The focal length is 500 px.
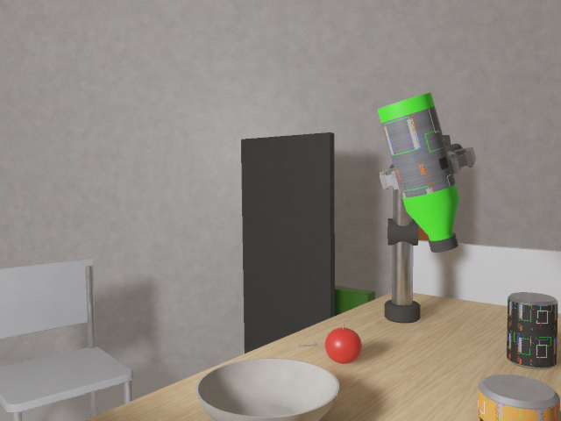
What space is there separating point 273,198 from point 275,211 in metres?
0.064

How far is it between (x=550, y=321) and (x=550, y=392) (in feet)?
1.329

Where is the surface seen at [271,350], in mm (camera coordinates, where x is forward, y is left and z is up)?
(902, 17, -252)

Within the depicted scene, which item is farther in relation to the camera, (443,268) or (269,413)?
(443,268)

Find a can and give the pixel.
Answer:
[532, 330]

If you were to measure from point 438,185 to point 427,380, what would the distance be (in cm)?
37.9

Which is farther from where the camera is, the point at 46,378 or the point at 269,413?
the point at 46,378

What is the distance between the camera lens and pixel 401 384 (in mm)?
748

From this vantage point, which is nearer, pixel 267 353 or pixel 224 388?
pixel 224 388

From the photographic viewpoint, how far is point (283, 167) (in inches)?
91.97

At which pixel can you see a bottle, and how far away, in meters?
(422,167), 0.519 meters

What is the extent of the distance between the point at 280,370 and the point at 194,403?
128 millimetres

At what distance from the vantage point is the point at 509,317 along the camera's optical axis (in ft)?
2.710

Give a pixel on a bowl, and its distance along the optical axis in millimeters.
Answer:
(267, 390), 702 millimeters

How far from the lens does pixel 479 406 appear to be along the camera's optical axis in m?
0.450

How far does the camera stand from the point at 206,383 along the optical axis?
0.661m

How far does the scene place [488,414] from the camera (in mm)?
436

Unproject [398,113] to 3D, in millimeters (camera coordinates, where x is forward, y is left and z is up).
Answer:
(517, -122, 100)

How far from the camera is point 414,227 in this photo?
3.441 feet

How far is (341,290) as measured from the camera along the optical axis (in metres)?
2.314
